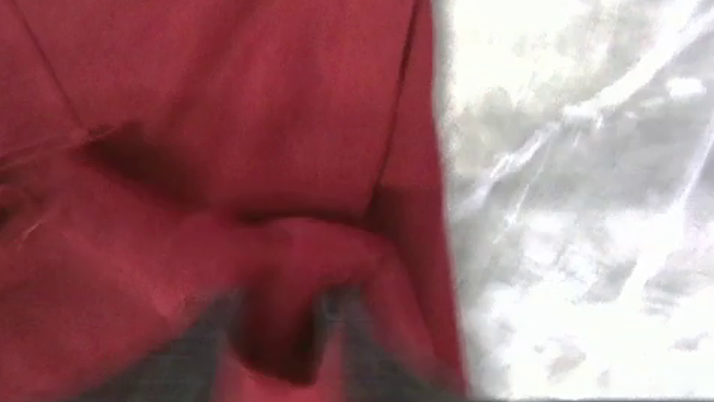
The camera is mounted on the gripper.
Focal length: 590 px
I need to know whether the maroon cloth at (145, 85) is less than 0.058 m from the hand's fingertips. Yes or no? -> no
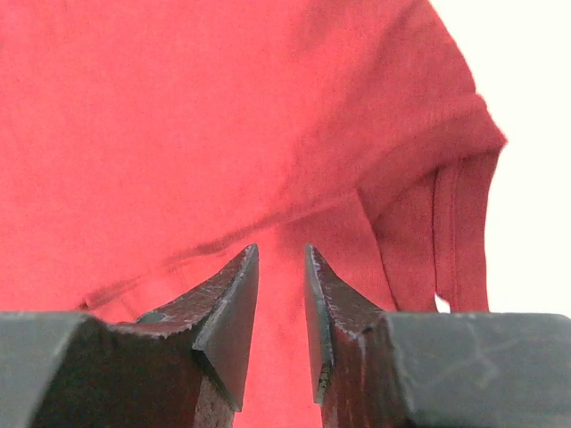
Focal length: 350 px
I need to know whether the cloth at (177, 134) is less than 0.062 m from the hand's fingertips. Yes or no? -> no
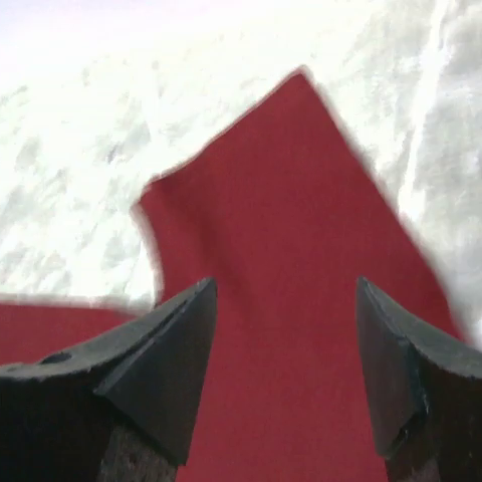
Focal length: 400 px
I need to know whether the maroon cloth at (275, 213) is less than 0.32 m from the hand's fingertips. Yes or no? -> yes
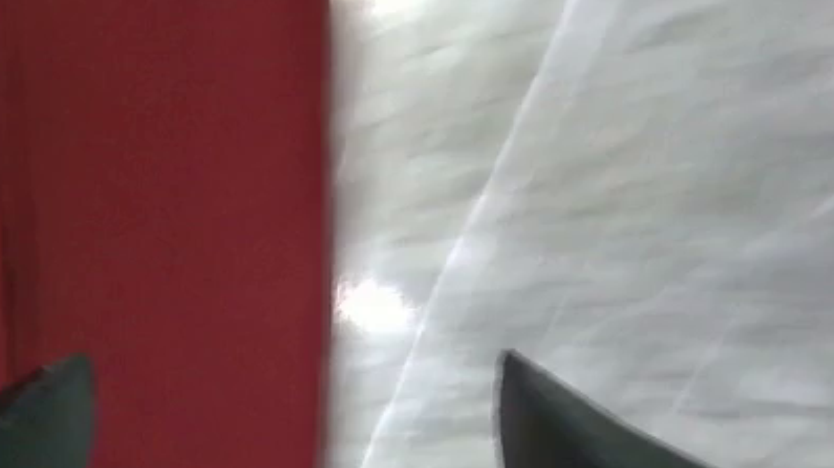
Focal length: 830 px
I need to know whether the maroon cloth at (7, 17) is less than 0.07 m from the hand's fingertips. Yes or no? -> no
